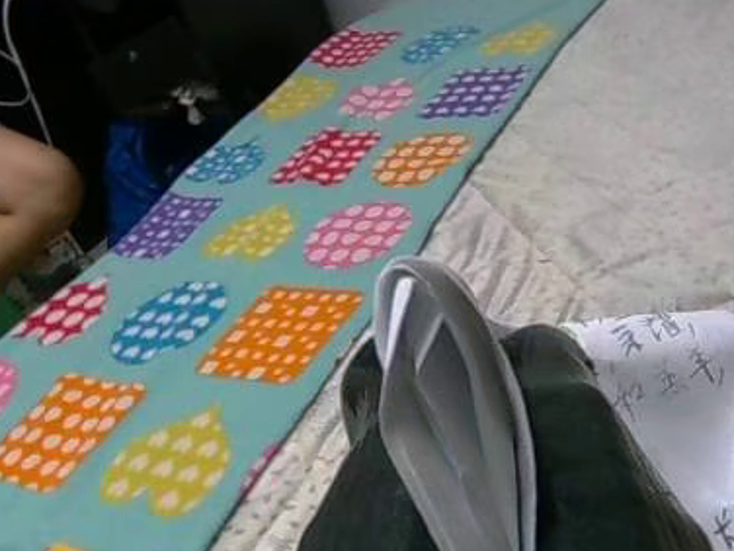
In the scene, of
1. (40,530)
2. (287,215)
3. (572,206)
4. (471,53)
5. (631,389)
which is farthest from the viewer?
(471,53)

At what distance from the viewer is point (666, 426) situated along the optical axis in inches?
4.32

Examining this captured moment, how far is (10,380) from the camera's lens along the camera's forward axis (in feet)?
2.876

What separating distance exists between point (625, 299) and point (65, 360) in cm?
59.0

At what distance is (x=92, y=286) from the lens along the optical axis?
0.989 metres

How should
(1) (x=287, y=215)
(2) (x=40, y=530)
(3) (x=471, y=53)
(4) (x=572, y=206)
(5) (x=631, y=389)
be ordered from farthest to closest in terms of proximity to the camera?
(3) (x=471, y=53) → (1) (x=287, y=215) → (4) (x=572, y=206) → (2) (x=40, y=530) → (5) (x=631, y=389)

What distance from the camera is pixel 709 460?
0.110 meters

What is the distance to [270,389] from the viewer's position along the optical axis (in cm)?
71.7

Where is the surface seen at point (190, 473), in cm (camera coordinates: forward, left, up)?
(66.2, 14.7, -16.6)

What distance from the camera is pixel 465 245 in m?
0.804

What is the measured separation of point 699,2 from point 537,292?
24.70 inches

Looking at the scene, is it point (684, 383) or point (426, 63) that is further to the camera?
point (426, 63)

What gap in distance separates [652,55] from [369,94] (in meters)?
0.396

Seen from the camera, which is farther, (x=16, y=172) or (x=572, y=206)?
(x=16, y=172)

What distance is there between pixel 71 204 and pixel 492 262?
0.756 meters

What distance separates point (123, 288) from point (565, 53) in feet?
2.149

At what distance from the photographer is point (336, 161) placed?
40.96 inches

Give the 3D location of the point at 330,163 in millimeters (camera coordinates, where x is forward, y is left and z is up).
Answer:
(1041, 47, 143)

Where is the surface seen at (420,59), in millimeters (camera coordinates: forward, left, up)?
(1220, -81, 324)

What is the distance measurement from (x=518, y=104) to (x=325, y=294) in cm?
39.0

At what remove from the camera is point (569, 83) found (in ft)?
3.338

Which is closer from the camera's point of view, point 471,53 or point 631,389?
point 631,389

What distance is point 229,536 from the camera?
1.946 feet
